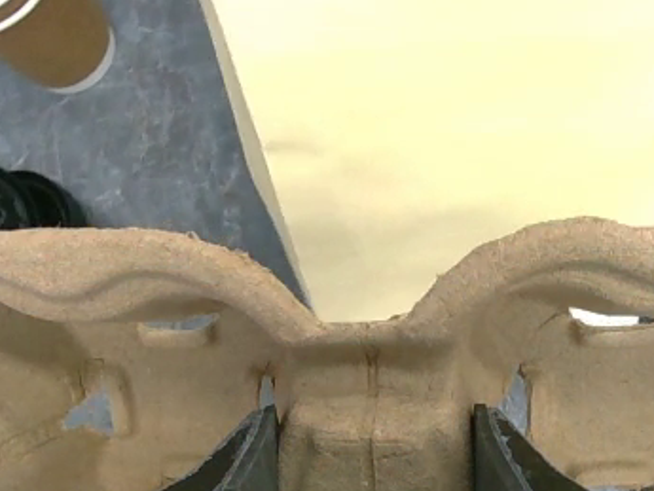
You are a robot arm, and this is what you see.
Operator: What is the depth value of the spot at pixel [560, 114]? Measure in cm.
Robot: 28.8 centimetres
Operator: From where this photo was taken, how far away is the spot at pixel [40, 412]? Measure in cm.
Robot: 18.1 centimetres
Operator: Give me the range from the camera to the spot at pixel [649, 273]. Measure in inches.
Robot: 4.6 inches
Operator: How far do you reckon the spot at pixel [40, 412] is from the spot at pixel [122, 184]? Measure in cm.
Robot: 33.1 centimetres
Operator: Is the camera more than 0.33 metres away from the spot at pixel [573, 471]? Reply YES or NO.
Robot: NO
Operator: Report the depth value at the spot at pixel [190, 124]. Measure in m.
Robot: 0.498 metres
